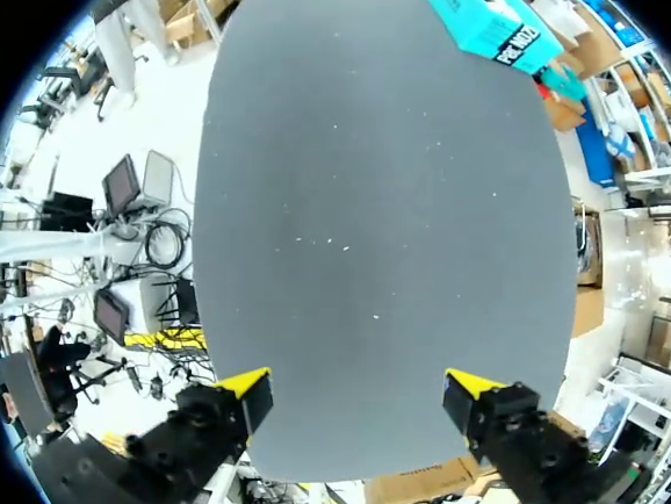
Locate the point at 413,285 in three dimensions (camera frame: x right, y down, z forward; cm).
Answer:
(10.3, 4.3, 30.7)

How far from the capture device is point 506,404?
0.054 metres

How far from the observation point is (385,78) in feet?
1.040

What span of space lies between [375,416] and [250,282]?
267 mm

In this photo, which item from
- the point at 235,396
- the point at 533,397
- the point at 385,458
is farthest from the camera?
the point at 385,458

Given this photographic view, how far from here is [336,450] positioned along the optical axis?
299 millimetres

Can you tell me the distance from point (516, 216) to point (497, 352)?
226 millimetres

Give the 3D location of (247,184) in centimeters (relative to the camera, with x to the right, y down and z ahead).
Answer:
(-11.9, -9.4, 30.8)

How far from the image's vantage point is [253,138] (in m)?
0.311

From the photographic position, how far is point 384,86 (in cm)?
31.6

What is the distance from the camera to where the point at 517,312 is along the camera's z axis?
1.015 feet

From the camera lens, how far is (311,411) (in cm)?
30.0

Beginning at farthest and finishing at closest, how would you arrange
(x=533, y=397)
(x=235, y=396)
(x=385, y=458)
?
(x=385, y=458), (x=235, y=396), (x=533, y=397)

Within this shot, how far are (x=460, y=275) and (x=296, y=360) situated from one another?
0.839 ft

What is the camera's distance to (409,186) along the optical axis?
1.021 ft

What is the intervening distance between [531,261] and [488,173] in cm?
16.5

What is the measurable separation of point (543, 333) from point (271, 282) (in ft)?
1.579

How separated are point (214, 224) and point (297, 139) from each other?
162 mm

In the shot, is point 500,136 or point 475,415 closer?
point 475,415

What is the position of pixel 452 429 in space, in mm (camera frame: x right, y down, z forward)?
(199, 303, 302)

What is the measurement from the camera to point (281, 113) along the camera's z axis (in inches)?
12.30

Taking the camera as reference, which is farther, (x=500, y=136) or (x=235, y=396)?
(x=500, y=136)

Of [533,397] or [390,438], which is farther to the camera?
[390,438]
